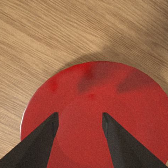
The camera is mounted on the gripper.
the plate at (86, 106) further than 9 centimeters from cam
Yes
pixel (159, 101) further than 10 centimeters from cam
Yes
pixel (62, 80) further than 20 centimeters from cam
No
pixel (63, 113) further than 10 centimeters from cam
Yes
pixel (41, 9) further than 7 centimeters from cam
Yes
pixel (84, 30) further than 40 centimeters from cam
No
